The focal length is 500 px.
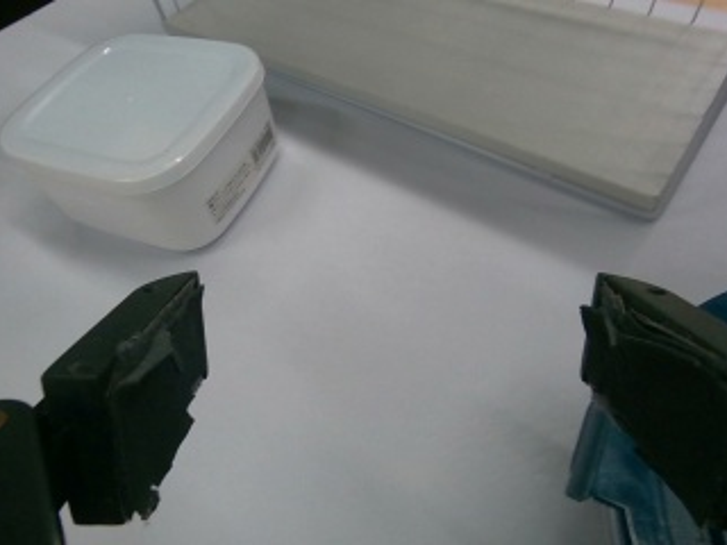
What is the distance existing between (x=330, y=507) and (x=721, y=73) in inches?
12.23

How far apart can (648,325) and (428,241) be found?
183 millimetres

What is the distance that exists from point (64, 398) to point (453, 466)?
0.539 ft

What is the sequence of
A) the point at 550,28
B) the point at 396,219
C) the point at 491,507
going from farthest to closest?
1. the point at 550,28
2. the point at 396,219
3. the point at 491,507

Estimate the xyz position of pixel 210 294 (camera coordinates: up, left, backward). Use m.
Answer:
(-0.011, 0.081, -0.258)

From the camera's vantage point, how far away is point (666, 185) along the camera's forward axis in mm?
243

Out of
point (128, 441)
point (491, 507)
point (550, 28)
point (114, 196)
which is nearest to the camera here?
point (128, 441)

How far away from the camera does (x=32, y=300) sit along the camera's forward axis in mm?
270

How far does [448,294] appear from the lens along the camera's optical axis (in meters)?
0.240

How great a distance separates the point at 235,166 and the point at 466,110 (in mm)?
138

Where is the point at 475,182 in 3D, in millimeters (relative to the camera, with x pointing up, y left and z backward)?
(50, -63, -278)

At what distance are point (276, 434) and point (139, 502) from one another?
14.8 centimetres

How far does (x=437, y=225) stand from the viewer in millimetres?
264

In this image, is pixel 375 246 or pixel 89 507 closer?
pixel 89 507

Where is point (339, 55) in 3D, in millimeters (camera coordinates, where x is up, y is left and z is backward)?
(150, 17, -340)

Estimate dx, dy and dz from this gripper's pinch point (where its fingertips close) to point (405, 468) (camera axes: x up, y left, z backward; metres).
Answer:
(-0.072, -0.011, -0.085)

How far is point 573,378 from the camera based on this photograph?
0.210 meters

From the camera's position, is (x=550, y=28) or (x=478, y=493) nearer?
(x=478, y=493)

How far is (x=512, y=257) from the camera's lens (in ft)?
0.812

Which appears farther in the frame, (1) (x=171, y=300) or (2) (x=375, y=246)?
(2) (x=375, y=246)

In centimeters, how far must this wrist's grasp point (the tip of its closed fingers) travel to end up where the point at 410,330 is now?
12.2

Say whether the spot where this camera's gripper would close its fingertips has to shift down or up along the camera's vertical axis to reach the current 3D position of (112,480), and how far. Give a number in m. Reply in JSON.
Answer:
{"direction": "down", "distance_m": 0.021}

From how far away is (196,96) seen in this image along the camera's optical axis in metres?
0.249

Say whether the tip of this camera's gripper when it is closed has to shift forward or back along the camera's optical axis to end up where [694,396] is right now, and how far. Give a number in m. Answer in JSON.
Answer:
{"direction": "back", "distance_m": 0.044}

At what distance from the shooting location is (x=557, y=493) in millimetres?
186

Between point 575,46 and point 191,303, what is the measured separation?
315 mm

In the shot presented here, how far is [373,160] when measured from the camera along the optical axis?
0.299 m
